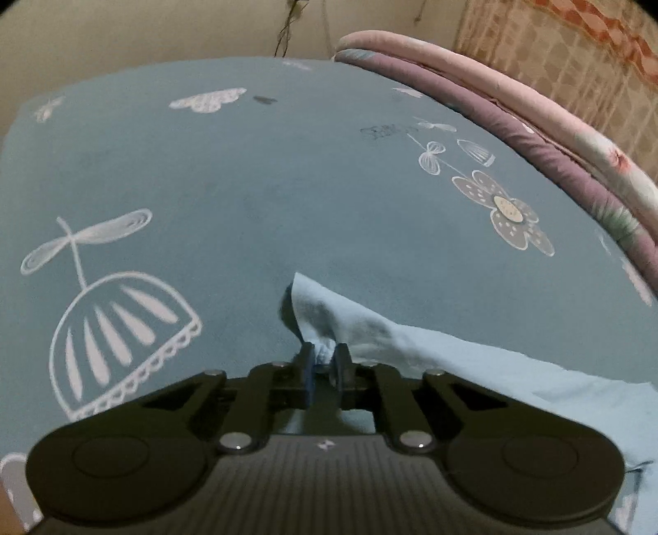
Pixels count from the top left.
the spot at [330, 393] observed depth (inches)	5.8
the spot at [213, 375] distance to camera (inches)	3.6
depth of the spot at [249, 332] (inches)	6.4
distance from camera to the spot at [481, 342] (inches)	7.8
